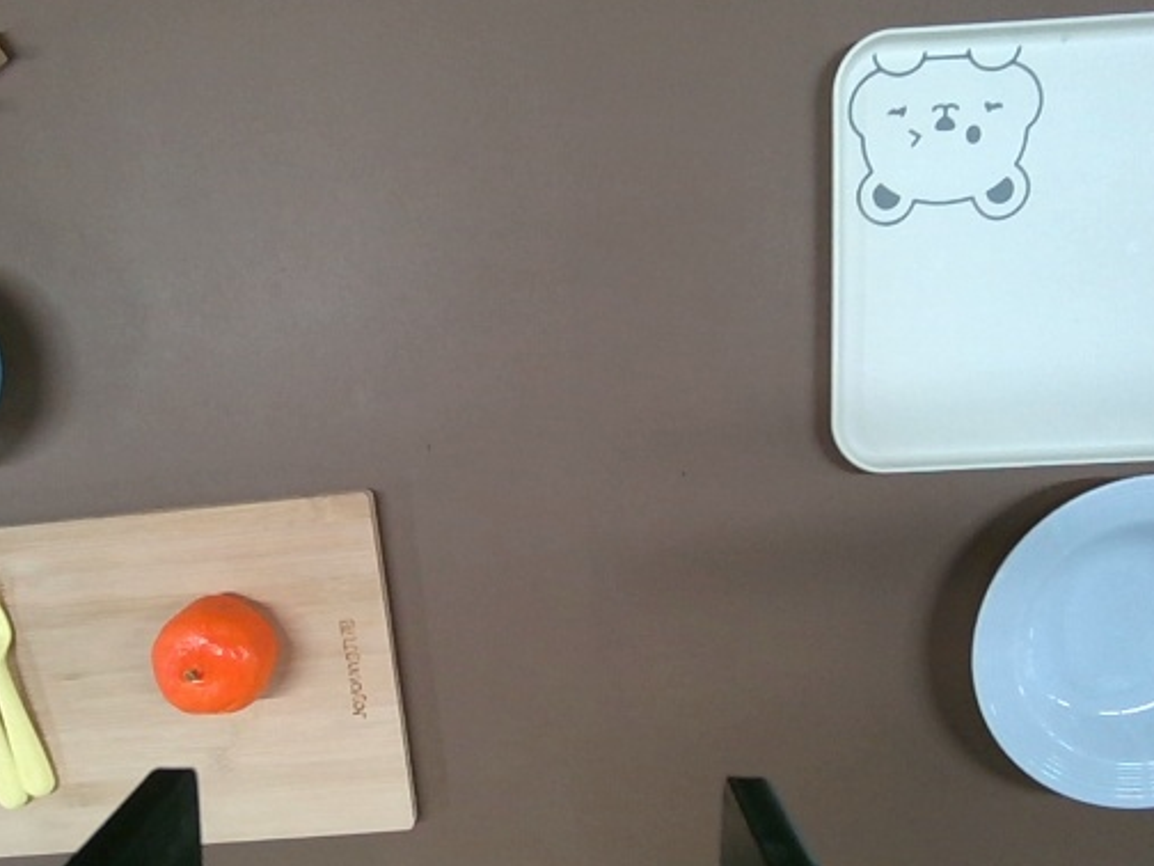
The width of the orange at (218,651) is 75 mm.
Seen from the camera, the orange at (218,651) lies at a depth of 540 mm.
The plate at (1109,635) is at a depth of 580 mm.
